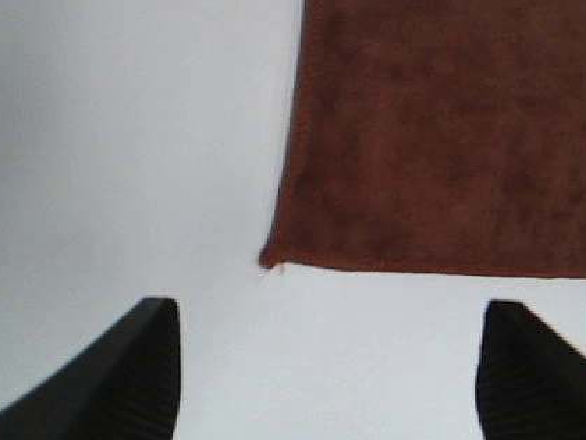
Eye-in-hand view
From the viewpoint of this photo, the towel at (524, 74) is 307 millimetres away.
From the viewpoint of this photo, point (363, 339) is 274 millimetres away.
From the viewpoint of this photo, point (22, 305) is 205 millimetres away.
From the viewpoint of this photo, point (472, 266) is 302 millimetres away.
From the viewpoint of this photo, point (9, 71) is 197 millimetres away.
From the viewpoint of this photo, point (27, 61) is 199 millimetres away.
